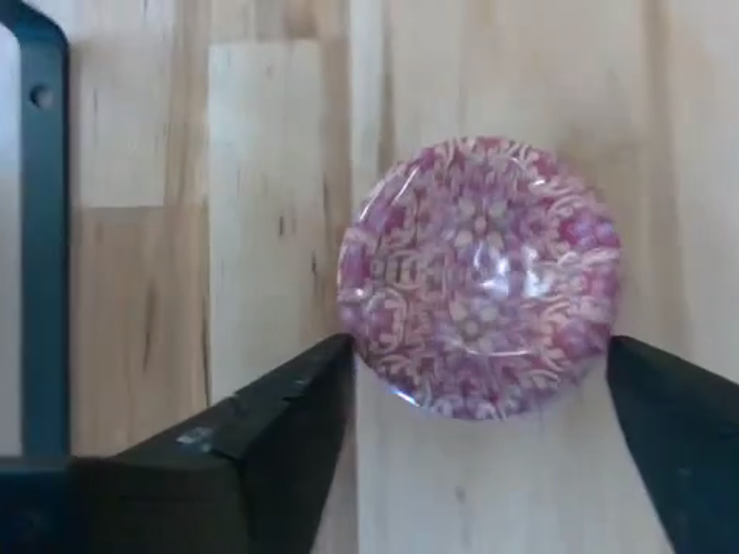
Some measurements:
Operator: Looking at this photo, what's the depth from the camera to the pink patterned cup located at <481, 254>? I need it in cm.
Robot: Roughly 10.3 cm from the viewpoint.
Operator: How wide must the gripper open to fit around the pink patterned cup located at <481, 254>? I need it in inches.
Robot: I'd put it at 2.3 in.
